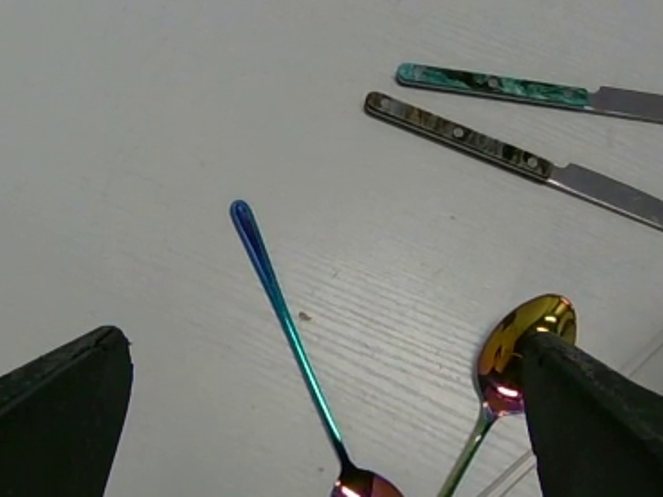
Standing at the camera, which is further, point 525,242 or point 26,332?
point 525,242

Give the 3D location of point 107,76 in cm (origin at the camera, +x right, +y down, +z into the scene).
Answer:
(-13.2, -10.1, 42.1)

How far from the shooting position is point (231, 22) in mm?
435

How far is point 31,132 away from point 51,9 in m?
0.083

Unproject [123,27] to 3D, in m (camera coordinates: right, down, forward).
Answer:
(-0.125, -0.133, 0.432)

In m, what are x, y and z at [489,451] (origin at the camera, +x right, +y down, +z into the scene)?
(0.081, 0.105, 0.360)

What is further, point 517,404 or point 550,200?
point 550,200

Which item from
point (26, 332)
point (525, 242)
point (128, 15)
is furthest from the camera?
point (128, 15)

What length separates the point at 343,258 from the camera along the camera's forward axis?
1.280 feet

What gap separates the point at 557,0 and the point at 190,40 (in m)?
0.233

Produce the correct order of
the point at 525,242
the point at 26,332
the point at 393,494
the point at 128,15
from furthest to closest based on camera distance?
the point at 128,15 → the point at 525,242 → the point at 26,332 → the point at 393,494

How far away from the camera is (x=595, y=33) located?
1.457 feet

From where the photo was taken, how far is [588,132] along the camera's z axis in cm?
42.2

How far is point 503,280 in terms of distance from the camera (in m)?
0.390

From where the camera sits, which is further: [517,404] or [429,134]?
[429,134]

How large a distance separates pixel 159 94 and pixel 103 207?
0.076m

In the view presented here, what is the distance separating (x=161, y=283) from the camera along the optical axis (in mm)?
382

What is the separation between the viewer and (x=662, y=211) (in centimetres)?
40.7

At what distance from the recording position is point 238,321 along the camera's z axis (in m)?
0.377

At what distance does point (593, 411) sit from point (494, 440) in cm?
27.4

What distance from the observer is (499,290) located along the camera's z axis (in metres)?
0.388

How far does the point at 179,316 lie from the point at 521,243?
0.193 m

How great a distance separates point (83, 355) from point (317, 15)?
355 mm
